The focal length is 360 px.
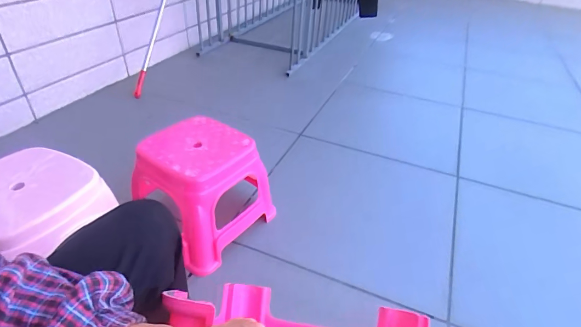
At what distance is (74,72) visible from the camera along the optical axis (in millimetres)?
1370

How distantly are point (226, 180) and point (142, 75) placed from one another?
36.68 inches

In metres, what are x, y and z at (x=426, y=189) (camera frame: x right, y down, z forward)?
(0.440, 0.084, 1.154)

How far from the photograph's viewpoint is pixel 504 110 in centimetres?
163.8

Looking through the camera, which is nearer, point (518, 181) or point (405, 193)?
point (405, 193)

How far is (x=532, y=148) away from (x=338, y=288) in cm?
94.9

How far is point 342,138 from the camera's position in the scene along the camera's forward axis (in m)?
1.337

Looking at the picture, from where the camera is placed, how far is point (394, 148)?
1.345 metres

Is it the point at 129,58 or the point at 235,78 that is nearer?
the point at 129,58

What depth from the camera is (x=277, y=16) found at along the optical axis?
2.219m

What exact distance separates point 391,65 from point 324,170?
33.26 inches

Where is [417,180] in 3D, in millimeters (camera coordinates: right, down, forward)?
(422, 57, 1191)

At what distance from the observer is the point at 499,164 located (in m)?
1.326

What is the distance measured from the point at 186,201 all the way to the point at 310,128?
2.258ft

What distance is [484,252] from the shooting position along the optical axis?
98.8 centimetres

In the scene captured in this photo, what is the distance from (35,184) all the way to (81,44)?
89.3 cm

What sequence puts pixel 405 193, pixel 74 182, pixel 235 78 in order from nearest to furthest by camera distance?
pixel 74 182 < pixel 405 193 < pixel 235 78

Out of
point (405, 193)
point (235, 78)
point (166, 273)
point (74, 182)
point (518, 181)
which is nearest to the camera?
point (166, 273)

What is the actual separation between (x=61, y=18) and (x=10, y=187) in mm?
846

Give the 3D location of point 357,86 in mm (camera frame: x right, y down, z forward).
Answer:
(299, -344, 1608)

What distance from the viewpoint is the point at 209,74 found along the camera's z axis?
188.0 cm

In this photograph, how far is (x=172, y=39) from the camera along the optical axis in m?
1.766

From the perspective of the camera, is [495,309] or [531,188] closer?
[495,309]
